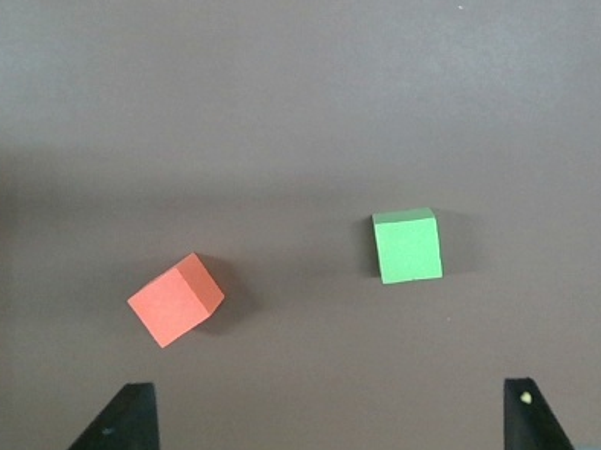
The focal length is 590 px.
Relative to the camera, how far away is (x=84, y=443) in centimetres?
13.1

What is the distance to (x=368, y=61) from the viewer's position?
0.59 meters

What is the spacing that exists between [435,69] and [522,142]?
0.12m

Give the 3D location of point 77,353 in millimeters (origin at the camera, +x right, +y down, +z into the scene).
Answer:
(-242, 138, 692)

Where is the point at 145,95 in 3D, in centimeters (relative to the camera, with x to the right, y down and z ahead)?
(-15.9, -13.5, 62.3)

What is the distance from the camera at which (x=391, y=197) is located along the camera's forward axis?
61.1 centimetres

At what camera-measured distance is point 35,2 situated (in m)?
0.62

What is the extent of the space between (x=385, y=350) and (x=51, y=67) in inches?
18.09

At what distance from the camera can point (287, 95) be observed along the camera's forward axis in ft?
1.98

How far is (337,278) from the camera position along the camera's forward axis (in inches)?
25.06

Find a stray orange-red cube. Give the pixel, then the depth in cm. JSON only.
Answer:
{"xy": [176, 299], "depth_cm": 60.6}

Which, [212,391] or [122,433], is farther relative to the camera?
[212,391]

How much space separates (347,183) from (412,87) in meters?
0.12

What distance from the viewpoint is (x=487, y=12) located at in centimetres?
56.0

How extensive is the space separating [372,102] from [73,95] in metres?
0.31

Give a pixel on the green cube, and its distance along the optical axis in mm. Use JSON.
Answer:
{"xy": [406, 247], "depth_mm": 560}

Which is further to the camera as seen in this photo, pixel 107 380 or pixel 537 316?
pixel 107 380

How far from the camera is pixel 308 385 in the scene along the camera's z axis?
26.18 inches

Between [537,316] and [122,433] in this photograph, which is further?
[537,316]
